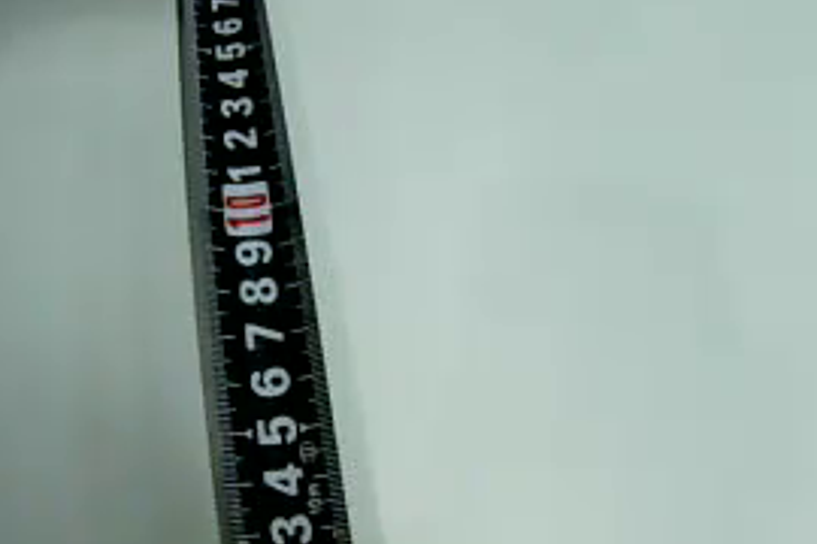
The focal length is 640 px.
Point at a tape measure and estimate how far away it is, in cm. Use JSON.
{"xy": [279, 472], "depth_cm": 11.5}
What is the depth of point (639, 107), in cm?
15.6
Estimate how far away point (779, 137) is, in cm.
15.4
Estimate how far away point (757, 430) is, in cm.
13.1
